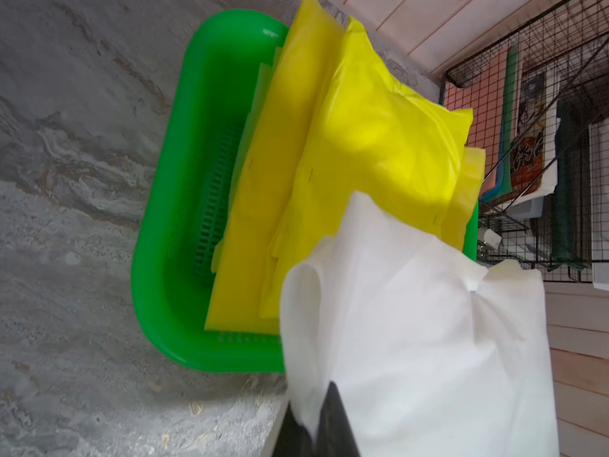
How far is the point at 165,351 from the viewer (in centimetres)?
18.7

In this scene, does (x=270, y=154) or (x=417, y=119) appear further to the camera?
(x=417, y=119)

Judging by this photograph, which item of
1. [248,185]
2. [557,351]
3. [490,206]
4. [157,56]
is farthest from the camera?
[557,351]

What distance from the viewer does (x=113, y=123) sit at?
0.26 m

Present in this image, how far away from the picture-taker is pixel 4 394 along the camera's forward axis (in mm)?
217

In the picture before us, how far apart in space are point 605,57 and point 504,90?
0.661ft

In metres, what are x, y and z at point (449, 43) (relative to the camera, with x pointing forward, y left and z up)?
(0.474, -0.250, 0.298)

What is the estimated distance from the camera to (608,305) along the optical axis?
1.785 feet

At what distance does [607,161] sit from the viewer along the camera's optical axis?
17.17 inches

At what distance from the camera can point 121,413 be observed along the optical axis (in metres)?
0.25

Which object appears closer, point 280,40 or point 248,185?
point 248,185

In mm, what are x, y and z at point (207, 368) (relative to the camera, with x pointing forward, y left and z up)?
(202, 69, -94)

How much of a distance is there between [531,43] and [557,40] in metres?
0.04

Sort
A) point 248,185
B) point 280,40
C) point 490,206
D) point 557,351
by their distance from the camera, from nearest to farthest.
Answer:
point 248,185 → point 280,40 → point 490,206 → point 557,351

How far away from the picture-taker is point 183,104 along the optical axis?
0.20m

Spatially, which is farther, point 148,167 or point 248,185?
point 148,167

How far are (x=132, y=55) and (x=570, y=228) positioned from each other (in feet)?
2.19

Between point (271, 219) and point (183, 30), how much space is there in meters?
0.23

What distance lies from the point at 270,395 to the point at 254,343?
12.3cm

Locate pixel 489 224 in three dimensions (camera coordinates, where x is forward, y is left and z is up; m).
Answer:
(0.477, -0.325, 0.007)

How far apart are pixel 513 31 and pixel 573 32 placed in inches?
3.39

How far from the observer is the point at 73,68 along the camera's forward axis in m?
0.25

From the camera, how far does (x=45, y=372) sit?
8.97 inches
